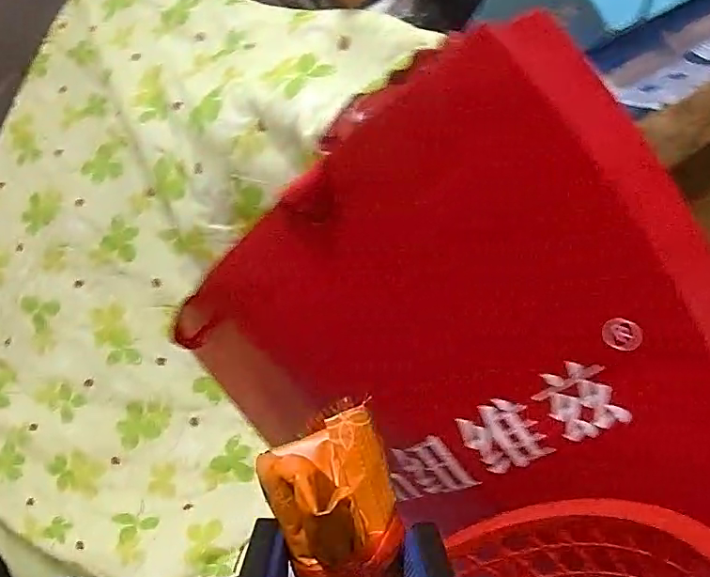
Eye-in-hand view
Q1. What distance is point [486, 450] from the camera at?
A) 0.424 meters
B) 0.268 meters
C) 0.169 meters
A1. B

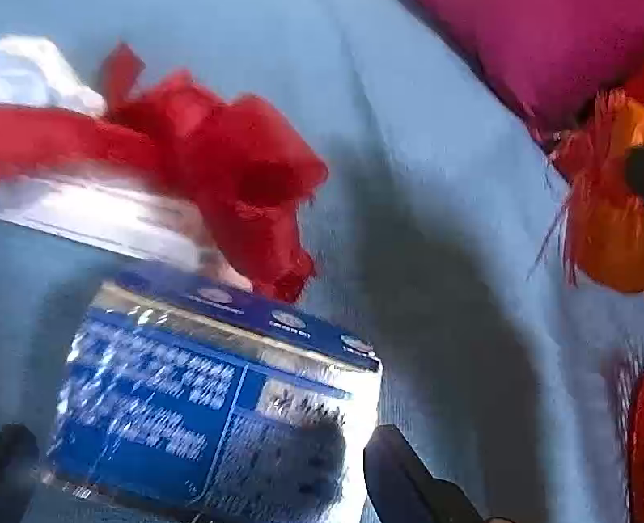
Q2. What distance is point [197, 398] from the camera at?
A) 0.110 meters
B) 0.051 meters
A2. A

